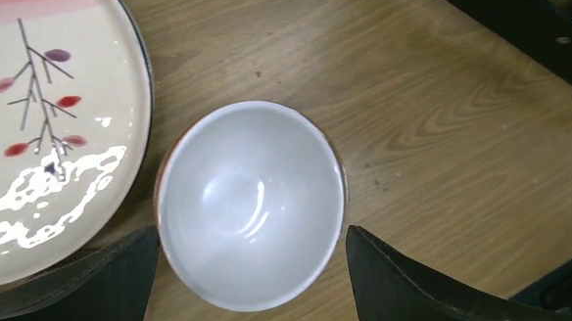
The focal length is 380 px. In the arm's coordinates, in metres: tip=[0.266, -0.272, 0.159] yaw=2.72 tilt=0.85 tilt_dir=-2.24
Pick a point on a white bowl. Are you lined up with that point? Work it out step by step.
White bowl: pixel (251, 197)
Going straight down, the gripper lands at: (215, 205)
Offset right in the image ~ 0.025 m
Offset up in the image ~ 0.005 m
Image right, in the arm's axes = (cos(yaw), sin(yaw)) = (cos(2.72), sin(2.72)) = (-0.912, 0.409)
Image up, in the arm's axes = (-sin(yaw), cos(yaw)) = (-0.409, -0.912)
Move = offset right * image right + offset up * image up = 0.025 * (-0.912, 0.409) + 0.005 * (-0.409, -0.912) = (-0.025, 0.006) m
Target = tip + move = (0.266, -0.272) + (-0.025, 0.006) = (0.241, -0.266) m
Distance to move = sqrt((-0.025)**2 + 0.006**2) = 0.026 m
Lined up (within 0.02 m)? 0.026 >= 0.02, so no
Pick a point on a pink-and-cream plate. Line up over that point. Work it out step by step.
Pink-and-cream plate: pixel (53, 91)
Going straight down, the gripper lands at: (215, 205)
Offset right in the image ~ -0.092 m
Offset up in the image ~ 0.069 m
Image right, in the arm's axes = (cos(yaw), sin(yaw)) = (cos(2.72), sin(2.72)) = (-0.912, 0.409)
Image up, in the arm's axes = (-sin(yaw), cos(yaw)) = (-0.409, -0.912)
Move = offset right * image right + offset up * image up = -0.092 * (-0.912, 0.409) + 0.069 * (-0.409, -0.912) = (0.056, -0.101) m
Target = tip + move = (0.266, -0.272) + (0.056, -0.101) = (0.322, -0.373) m
Distance to move = sqrt(0.056**2 + (-0.101)**2) = 0.115 m
Lined up before the move (within 0.02 m)? 0.115 >= 0.02, so no
